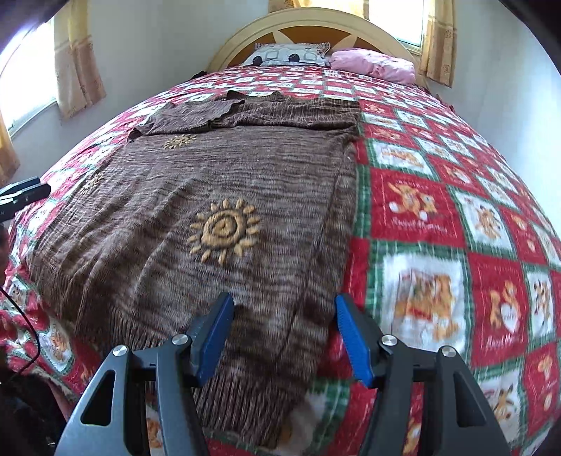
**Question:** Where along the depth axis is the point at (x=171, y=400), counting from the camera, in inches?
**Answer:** 1.5

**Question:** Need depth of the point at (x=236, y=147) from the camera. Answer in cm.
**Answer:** 24.0

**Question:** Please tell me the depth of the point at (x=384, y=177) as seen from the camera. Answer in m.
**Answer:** 0.188

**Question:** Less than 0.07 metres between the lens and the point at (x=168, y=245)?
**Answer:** No.

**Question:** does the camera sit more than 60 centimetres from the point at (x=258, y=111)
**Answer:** No.

